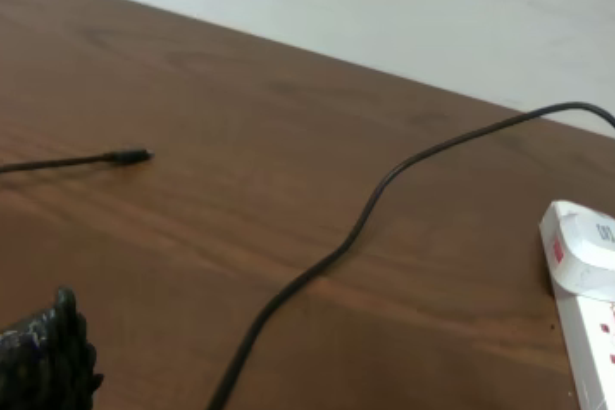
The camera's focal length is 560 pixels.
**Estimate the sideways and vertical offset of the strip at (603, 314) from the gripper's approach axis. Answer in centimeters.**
14.6 right, 15.7 down

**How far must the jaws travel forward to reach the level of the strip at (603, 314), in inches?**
7.5

